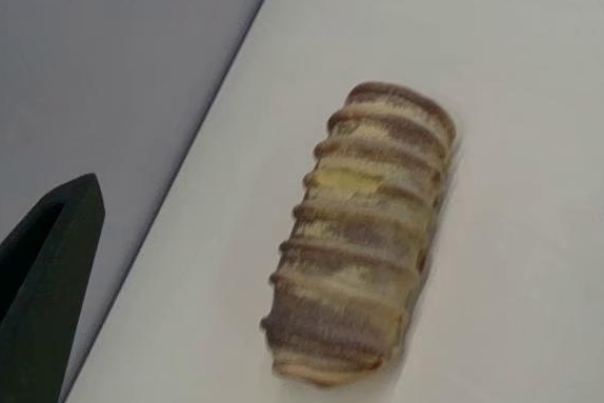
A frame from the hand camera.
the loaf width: 68 mm
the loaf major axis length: 146 mm
